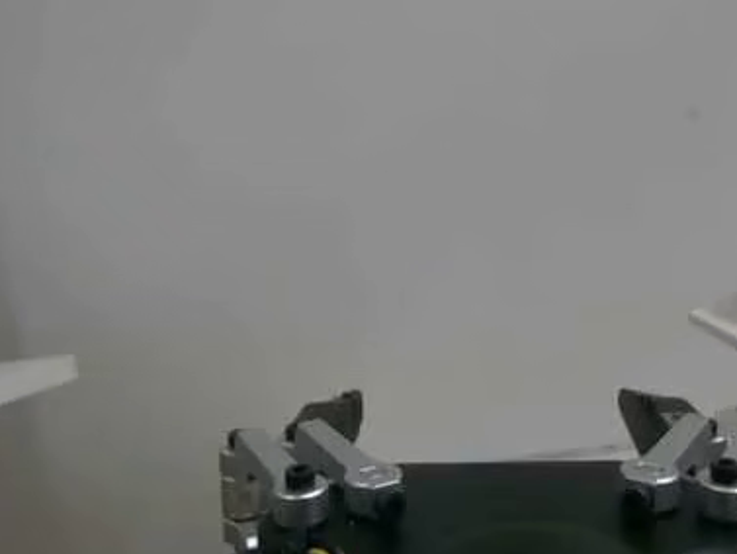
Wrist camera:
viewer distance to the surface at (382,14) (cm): 64.1
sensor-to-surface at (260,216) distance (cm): 69.5
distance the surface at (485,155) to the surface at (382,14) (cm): 17.6
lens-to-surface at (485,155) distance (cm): 64.0
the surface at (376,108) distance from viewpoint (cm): 65.5
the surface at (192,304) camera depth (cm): 72.4
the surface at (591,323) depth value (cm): 64.1
